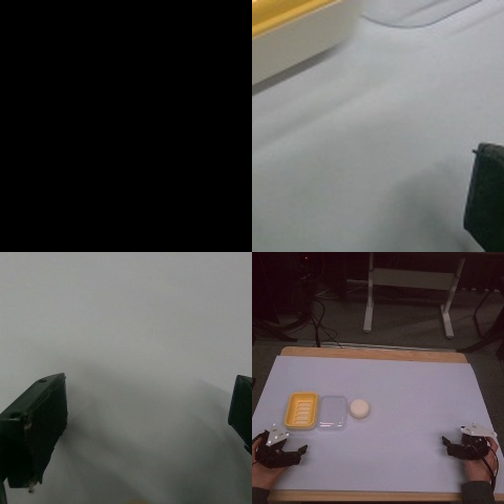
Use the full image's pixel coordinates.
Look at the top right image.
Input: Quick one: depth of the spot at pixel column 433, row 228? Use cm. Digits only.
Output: 11.3
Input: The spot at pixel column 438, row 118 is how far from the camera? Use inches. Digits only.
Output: 5.2
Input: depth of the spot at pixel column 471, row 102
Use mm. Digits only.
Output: 138
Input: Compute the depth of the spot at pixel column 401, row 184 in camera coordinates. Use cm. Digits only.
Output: 11.8
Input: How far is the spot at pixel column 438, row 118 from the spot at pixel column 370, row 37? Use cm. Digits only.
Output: 3.8
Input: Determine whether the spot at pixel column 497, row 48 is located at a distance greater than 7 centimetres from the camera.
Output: yep
